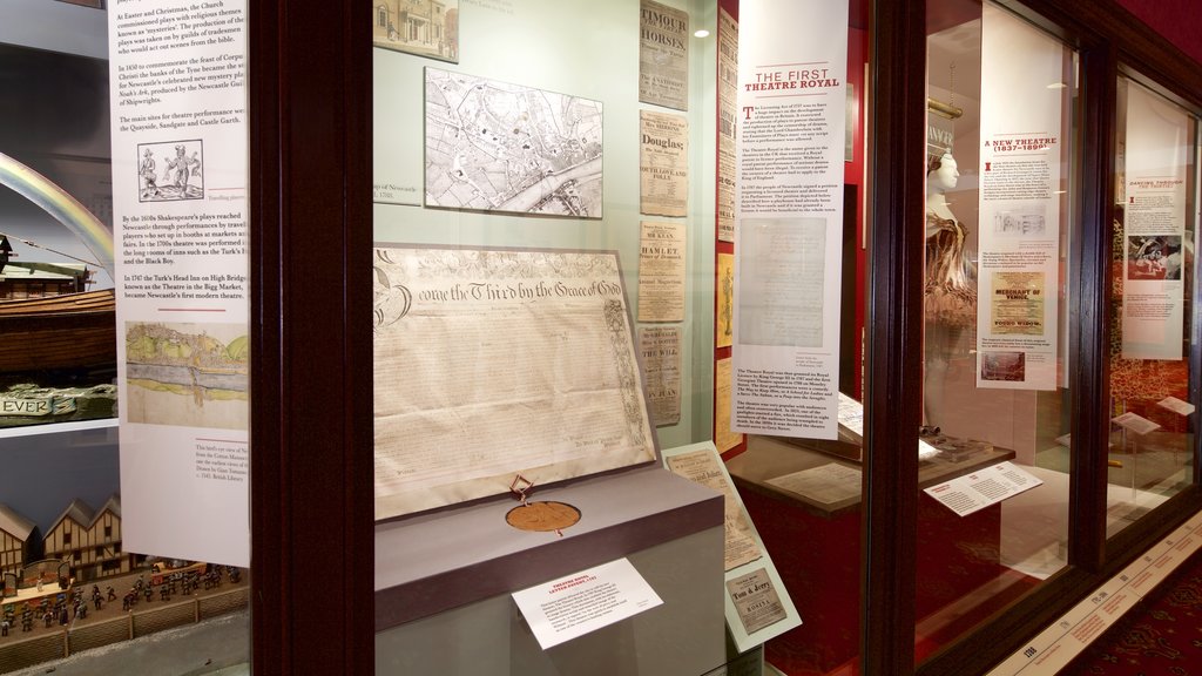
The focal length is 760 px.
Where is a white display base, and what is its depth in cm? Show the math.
Position in the image: (502, 559)
Opposite edges: (378, 601), (721, 563)
Apparent size = sqrt((721 - 378)^2 + (601 - 563)^2) = 345 px
Physical size ≈ 85.8 cm
Depth = focal length * physical size / apparent size = 760 * 85.8 / 345 = 189.0 cm
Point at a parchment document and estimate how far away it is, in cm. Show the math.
Position in the image: (500, 374)
Opposite edges: (376, 403), (633, 340)
Apparent size = sqrt((633 - 376)^2 + (403 - 340)^2) = 265 px
Physical size ≈ 71.6 cm
Depth = focal length * physical size / apparent size = 760 * 71.6 / 265 = 205.3 cm
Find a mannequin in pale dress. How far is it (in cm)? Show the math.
Position in the image: (945, 289)
Opposite edges: (936, 431), (947, 151)
Apparent size = sqrt((947 - 936)^2 + (431 - 151)^2) = 280 px
Physical size ≈ 105.2 cm
Depth = focal length * physical size / apparent size = 760 * 105.2 / 280 = 285.5 cm
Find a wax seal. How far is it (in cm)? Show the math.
Position in the image: (542, 516)
Opposite edges: (505, 518), (580, 515)
Apparent size = sqrt((580 - 505)^2 + (518 - 515)^2) = 75 px
Physical size ≈ 19.3 cm
Depth = focal length * physical size / apparent size = 760 * 19.3 / 75 = 195.6 cm
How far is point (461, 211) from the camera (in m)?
2.026
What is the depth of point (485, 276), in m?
2.065
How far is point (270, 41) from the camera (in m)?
1.370
